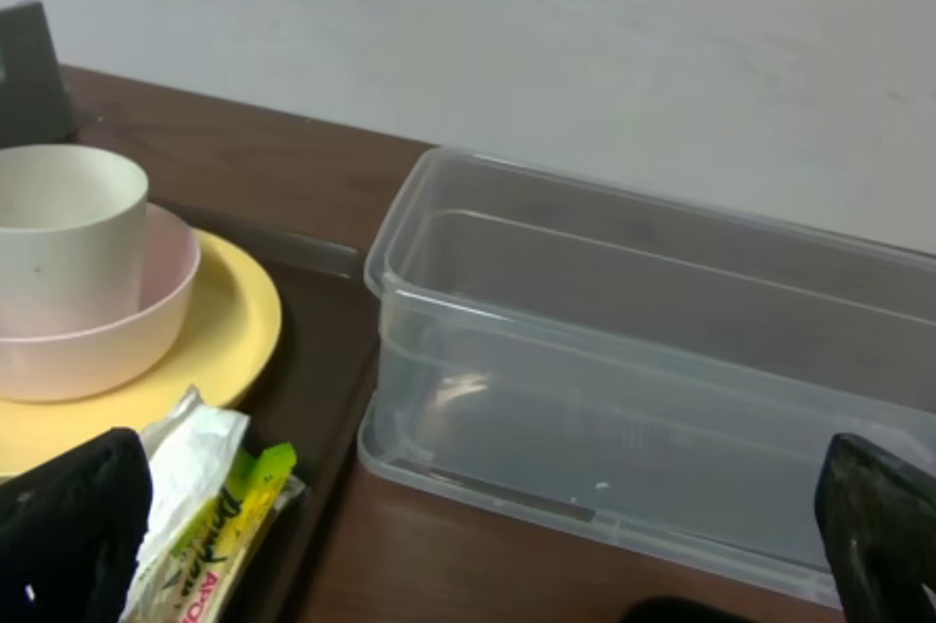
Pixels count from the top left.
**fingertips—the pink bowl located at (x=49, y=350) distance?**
approximately 236 mm

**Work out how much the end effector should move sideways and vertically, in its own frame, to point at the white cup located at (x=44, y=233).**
left by 159 mm, then down by 28 mm

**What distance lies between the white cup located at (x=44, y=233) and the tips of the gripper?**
approximately 223 mm

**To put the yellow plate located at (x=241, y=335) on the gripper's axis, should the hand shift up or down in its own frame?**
down

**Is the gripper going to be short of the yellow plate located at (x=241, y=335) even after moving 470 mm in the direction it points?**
no

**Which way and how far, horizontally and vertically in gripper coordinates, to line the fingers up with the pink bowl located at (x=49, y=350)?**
left by 167 mm, then down by 76 mm

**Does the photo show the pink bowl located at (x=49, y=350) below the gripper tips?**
no

